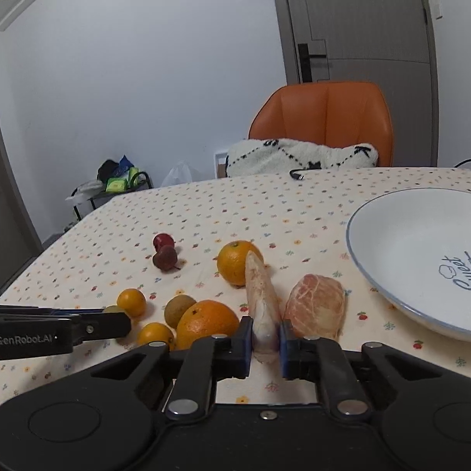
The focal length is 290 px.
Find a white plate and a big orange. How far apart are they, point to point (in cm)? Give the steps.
White plate: at (469, 267), depth ≈ 21.2 cm
Big orange: at (207, 318), depth ≈ 17.3 cm
Difference in the image plane ≈ 21.9 cm
Depth difference = 21.2 - 17.3 = 3.9 cm
Straight-line distance = sqrt(difference in the image plane^2 + depth difference^2) = sqrt(21.9^2 + 3.9^2) = 22.2 cm
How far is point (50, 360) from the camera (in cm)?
18.8
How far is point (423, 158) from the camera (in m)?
1.559
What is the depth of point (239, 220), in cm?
35.9
